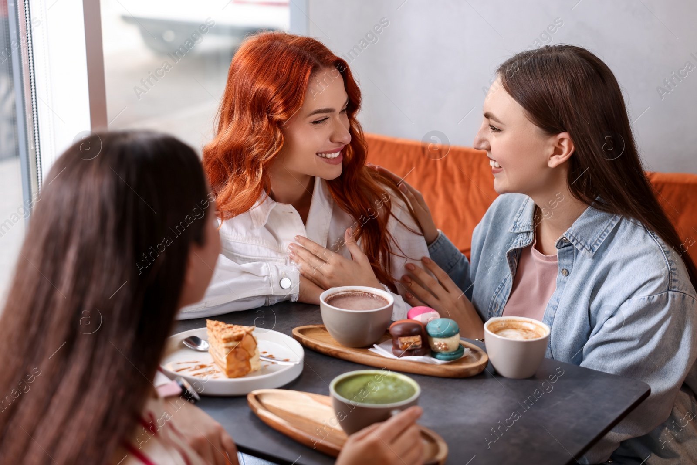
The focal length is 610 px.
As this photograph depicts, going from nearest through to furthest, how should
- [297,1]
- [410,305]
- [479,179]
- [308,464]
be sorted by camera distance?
[308,464], [410,305], [479,179], [297,1]

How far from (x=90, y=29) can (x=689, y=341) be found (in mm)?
1924

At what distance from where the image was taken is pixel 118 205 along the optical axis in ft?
2.39

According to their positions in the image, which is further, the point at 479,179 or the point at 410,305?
the point at 479,179

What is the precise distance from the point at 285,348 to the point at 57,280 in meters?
0.59

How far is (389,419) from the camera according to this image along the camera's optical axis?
0.86 meters

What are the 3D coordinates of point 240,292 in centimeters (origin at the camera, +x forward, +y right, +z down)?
(146, -26, 14)

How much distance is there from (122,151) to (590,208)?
1198mm

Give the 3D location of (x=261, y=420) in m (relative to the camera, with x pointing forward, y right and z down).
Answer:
(1.00, -0.14, 0.31)

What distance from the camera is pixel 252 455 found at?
939 mm

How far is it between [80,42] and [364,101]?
167 centimetres

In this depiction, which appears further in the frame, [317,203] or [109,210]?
[317,203]

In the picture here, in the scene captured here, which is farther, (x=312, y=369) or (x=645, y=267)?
(x=645, y=267)

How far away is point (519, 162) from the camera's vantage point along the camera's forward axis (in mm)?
1612

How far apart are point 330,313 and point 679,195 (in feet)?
4.98

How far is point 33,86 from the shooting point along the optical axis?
207 centimetres

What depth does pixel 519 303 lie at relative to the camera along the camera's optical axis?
175cm

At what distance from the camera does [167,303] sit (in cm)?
79

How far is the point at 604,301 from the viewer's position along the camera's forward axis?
1.43m

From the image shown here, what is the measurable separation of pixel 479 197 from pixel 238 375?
1.68m

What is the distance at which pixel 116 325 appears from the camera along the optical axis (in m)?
0.73

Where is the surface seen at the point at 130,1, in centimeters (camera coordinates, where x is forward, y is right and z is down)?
(245, -87, -92)

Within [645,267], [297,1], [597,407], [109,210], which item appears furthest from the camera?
[297,1]
